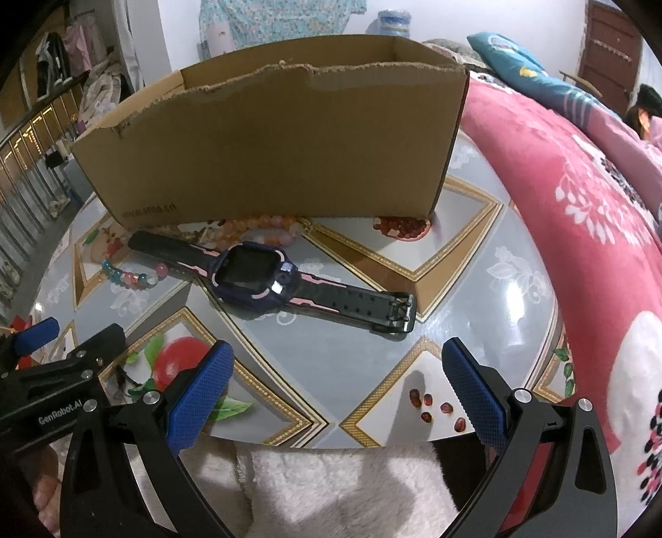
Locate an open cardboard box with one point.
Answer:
(269, 147)

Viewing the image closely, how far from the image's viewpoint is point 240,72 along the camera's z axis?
9.93 inches

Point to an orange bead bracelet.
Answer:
(257, 229)

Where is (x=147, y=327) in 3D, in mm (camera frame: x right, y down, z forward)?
(-127, 40, 141)

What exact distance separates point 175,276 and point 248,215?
7.2 cm

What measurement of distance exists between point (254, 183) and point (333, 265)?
7.5 centimetres

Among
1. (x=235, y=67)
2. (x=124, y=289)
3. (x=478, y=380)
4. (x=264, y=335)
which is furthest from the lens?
(x=235, y=67)

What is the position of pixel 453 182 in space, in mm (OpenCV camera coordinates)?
(105, -75, 196)

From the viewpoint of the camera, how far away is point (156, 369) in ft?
0.41

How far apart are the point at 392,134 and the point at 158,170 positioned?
15.9 cm

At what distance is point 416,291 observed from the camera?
0.15 meters

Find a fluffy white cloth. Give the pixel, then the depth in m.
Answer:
(332,490), 0.092 m

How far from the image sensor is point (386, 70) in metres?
0.09

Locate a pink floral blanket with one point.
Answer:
[582, 214]

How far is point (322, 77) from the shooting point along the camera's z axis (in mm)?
98

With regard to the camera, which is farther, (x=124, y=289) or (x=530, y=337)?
(x=124, y=289)

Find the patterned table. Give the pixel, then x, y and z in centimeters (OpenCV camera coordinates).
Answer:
(479, 290), at (9.3, 1.3, 14.2)

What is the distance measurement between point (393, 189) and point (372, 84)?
0.07 m

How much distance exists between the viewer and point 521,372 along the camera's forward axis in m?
0.11

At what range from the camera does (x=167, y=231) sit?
0.632ft

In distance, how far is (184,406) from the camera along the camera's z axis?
0.212ft

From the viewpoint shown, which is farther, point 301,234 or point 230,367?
point 301,234

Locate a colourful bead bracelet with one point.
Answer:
(127,277)
